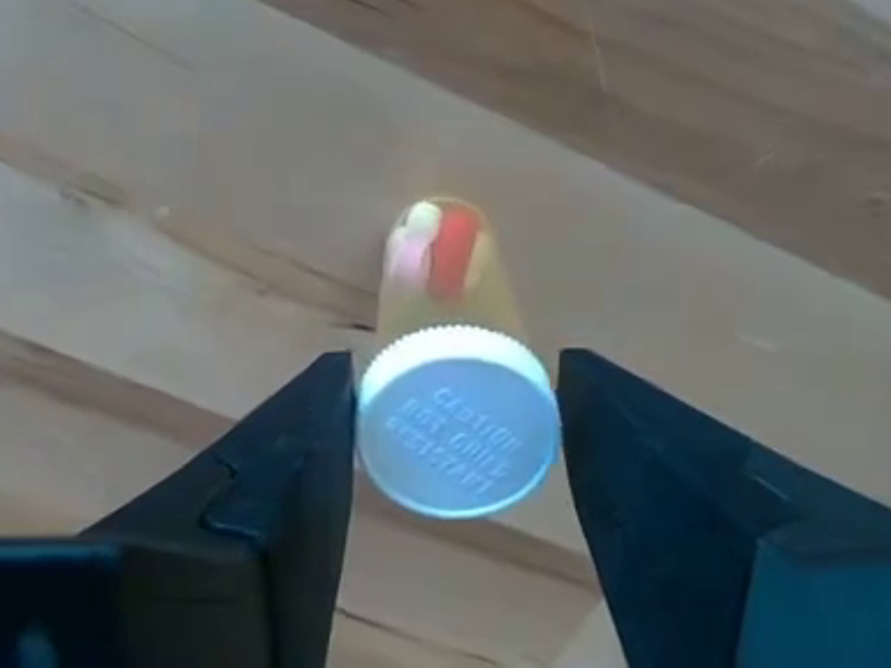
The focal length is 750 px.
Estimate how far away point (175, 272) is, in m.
0.16
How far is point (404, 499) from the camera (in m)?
0.09
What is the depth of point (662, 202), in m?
0.15
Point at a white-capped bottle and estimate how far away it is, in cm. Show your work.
Location: (453, 390)
Edges: (369, 361), (536, 355)
Apparent span = √((536 - 369)² + (361 - 355)²) = 167 px
Physical span ≈ 2.0 cm
Distance = focal length × physical span / apparent span = 750 × 2.0 / 167 = 9.0 cm
